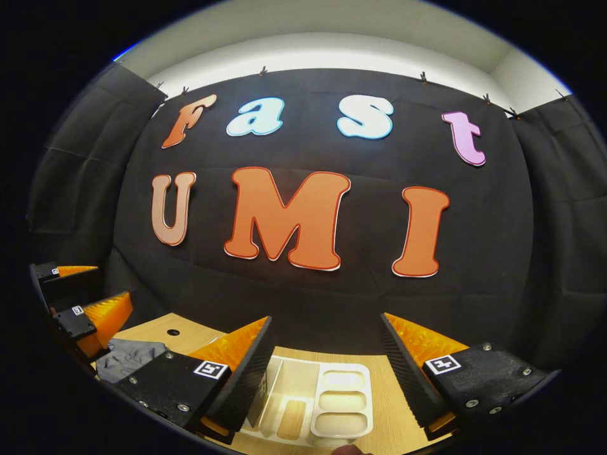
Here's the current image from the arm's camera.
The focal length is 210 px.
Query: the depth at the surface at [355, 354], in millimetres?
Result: 571 millimetres
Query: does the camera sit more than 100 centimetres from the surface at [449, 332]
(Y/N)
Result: N
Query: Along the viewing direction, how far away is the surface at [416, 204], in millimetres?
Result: 525 millimetres
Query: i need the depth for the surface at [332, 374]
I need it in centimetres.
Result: 30.8 centimetres
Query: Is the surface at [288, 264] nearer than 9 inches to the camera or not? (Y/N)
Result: N
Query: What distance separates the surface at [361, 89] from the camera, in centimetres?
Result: 56.7 centimetres
